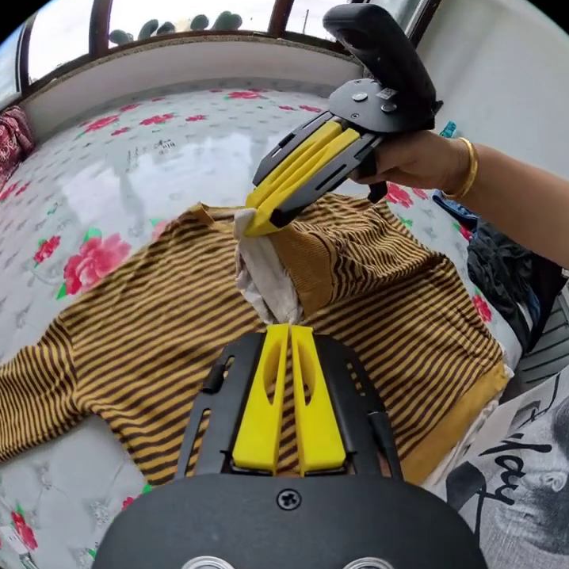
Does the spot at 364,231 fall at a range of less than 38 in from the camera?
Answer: yes
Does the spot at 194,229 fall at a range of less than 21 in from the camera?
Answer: yes
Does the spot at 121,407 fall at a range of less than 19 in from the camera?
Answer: yes
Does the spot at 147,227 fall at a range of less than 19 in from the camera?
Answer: yes
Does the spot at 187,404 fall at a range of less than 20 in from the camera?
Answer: yes
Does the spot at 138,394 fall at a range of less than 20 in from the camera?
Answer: yes
